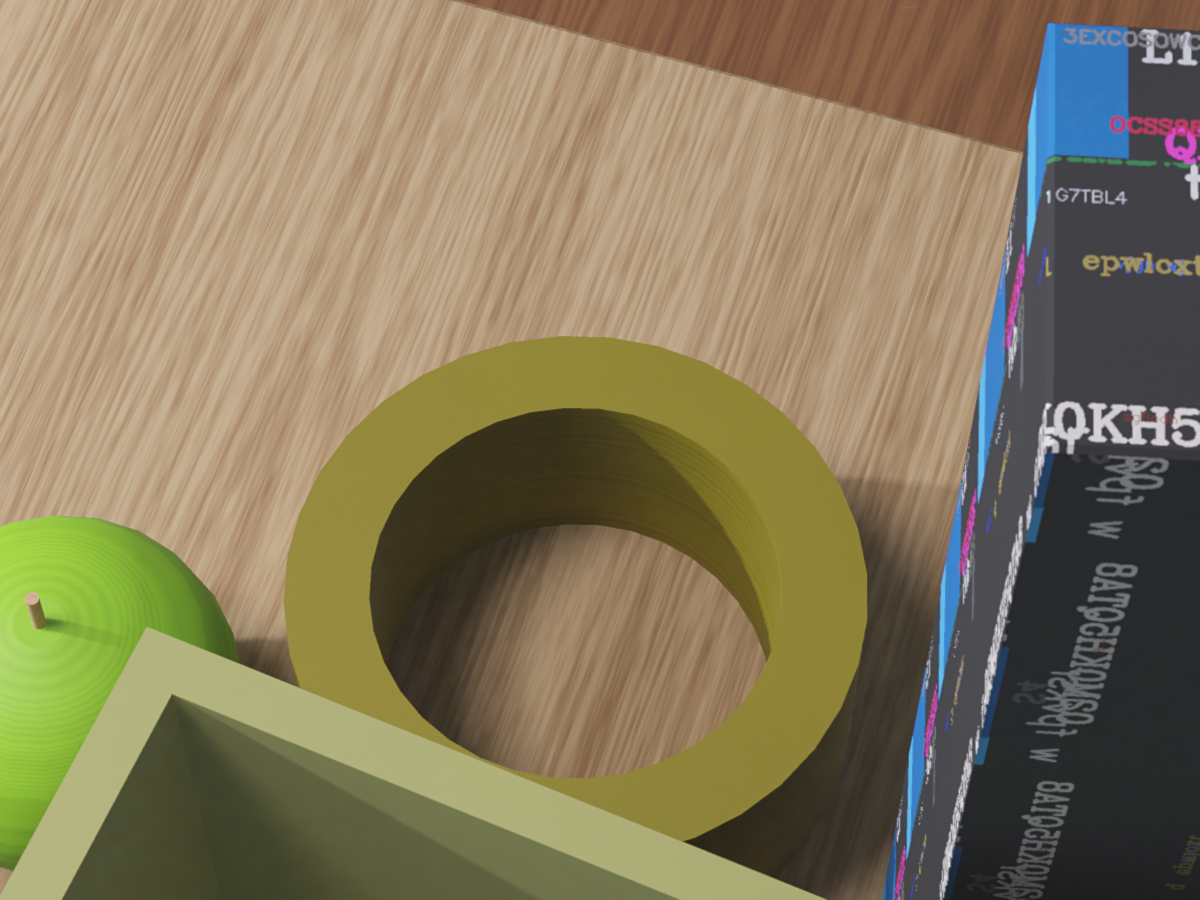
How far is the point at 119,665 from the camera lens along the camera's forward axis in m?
0.653

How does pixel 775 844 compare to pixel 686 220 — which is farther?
pixel 686 220

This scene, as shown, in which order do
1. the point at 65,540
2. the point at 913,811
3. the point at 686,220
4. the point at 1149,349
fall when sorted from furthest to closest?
the point at 686,220
the point at 65,540
the point at 913,811
the point at 1149,349

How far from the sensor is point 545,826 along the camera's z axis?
0.519m

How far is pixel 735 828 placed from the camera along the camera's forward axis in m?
0.656

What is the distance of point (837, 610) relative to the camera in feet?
2.201

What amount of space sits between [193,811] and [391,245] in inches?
8.86

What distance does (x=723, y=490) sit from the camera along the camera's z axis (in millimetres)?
694

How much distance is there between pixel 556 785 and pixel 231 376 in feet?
0.455

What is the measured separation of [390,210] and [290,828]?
0.238m

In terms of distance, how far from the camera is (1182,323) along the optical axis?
16.62 inches

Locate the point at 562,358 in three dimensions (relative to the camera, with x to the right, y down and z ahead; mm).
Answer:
(-7, -17, 696)

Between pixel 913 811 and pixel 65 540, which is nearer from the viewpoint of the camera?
pixel 913 811

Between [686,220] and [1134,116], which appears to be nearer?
[1134,116]

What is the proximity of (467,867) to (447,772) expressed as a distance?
0.022 metres

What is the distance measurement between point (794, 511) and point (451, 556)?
80 mm

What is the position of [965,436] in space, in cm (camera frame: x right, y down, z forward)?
(7.4, -0.3, 74.3)

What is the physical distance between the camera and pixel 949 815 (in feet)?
1.747

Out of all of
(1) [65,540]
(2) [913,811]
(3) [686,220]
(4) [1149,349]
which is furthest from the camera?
(3) [686,220]

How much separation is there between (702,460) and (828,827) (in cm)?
7.5

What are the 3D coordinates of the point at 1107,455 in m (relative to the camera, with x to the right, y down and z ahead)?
(0.058, 0.001, 0.415)

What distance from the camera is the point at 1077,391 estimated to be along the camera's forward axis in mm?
418

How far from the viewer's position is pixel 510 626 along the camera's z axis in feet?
2.370
